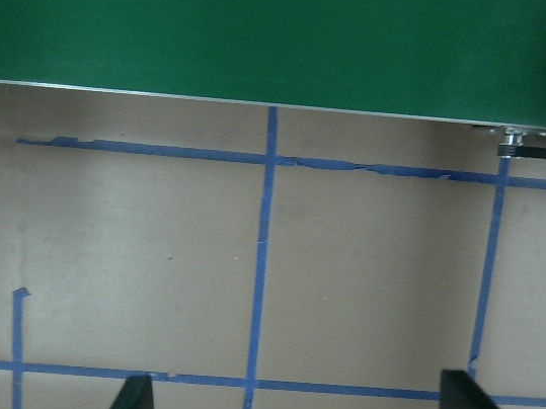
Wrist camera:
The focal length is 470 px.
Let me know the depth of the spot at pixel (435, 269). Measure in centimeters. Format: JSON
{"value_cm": 50.0}
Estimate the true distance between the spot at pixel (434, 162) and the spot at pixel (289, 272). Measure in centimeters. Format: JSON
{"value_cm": 18.7}
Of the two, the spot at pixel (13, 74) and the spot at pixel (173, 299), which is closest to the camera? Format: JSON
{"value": "spot at pixel (13, 74)"}
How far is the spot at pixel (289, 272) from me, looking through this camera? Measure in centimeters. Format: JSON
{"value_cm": 49.2}
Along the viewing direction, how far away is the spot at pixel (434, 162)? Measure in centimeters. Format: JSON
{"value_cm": 48.5}
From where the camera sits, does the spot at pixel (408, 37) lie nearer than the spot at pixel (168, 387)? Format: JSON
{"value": true}
